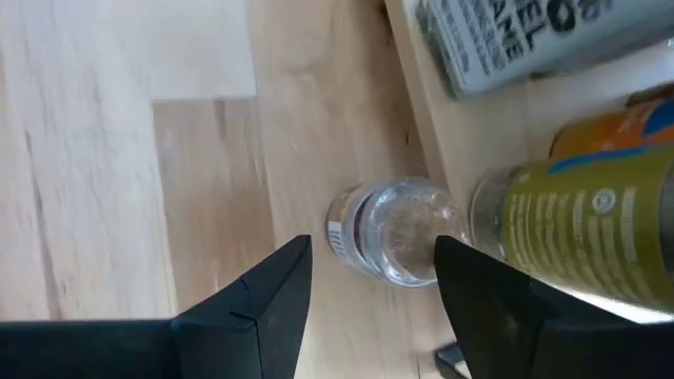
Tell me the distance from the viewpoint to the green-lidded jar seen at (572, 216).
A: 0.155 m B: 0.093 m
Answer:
B: 0.093 m
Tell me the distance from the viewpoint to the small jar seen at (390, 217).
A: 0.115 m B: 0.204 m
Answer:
A: 0.115 m
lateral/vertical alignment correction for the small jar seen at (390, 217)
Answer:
0.005 m right and 0.007 m up
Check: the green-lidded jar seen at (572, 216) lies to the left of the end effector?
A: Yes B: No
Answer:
B: No
